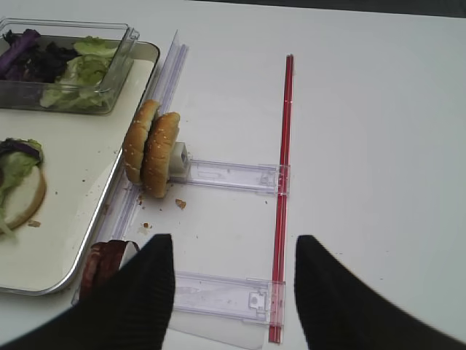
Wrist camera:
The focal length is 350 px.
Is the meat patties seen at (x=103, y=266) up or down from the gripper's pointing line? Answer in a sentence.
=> For pointing at the meat patties seen at (x=103, y=266), the required vertical shift in the gripper's frame is down.
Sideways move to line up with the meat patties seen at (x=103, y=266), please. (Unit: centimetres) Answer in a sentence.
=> For the fingers to line up with the meat patties seen at (x=103, y=266), the hand should shift 10.3 centimetres left.
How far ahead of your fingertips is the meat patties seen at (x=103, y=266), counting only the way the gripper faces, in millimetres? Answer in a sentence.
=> Projected onto the approach axis, the distance from the fingertips to the meat patties seen at (x=103, y=266) comes to 129 millimetres.
